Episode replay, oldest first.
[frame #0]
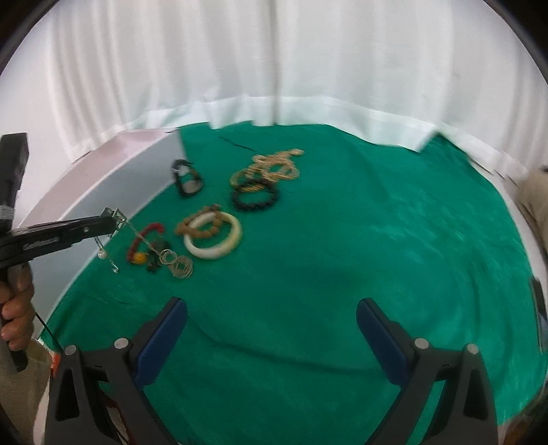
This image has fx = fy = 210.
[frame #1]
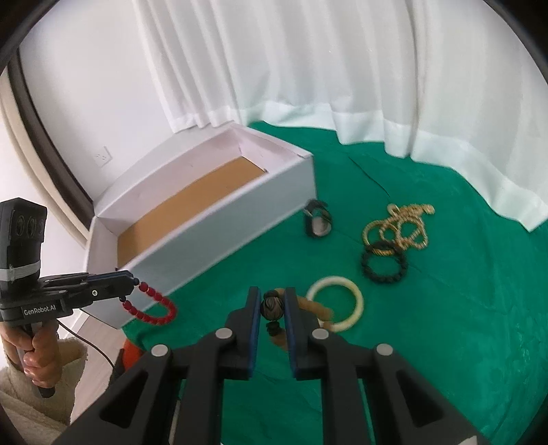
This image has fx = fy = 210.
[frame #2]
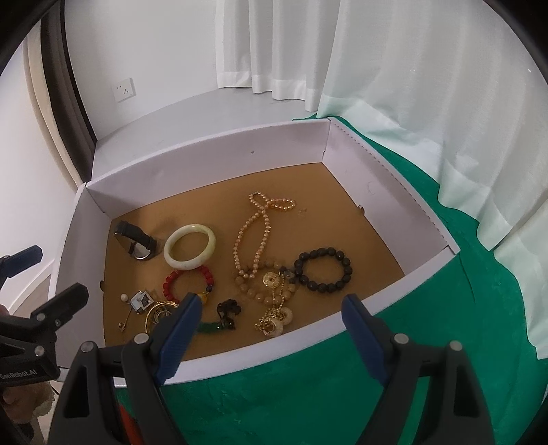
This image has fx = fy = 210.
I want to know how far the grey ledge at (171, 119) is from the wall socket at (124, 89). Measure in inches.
12.1 inches
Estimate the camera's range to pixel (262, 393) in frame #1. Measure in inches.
7.9 inches
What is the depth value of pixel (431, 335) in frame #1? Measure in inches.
7.4 inches
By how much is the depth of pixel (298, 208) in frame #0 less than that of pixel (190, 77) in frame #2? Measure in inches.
15.3 inches
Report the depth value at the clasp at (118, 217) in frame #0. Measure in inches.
7.2 inches
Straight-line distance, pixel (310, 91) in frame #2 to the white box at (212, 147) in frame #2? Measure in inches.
17.8 inches
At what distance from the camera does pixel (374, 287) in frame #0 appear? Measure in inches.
8.1 inches
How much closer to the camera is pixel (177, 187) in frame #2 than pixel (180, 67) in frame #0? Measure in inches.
5.0 inches
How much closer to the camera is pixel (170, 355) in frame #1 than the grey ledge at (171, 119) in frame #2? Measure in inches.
21.4 inches
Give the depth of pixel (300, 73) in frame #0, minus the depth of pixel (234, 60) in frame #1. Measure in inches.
-4.0 inches
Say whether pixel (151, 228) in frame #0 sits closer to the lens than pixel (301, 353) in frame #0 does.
no
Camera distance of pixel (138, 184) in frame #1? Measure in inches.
17.9 inches
